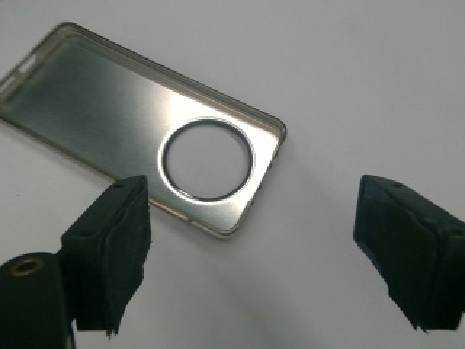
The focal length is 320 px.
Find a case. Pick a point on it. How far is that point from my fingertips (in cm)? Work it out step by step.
Where the fingertips would meet: at (249, 192), depth ~ 11.2 cm
Case: at (98, 109), depth ~ 19.6 cm
Forward = object depth - fingertip depth = 19.6 - 11.2 = 8.4 cm
Right of the fingertips ~ -8.7 cm
Down from the fingertips ~ -4.7 cm
Total distance = sqrt(forward**2 + right**2 + down**2) = sqrt(8.4**2 + (-8.7)**2 + (-4.7)**2) = 13.0 cm
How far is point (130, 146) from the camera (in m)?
0.189
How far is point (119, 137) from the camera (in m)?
0.191
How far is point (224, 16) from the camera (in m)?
0.232
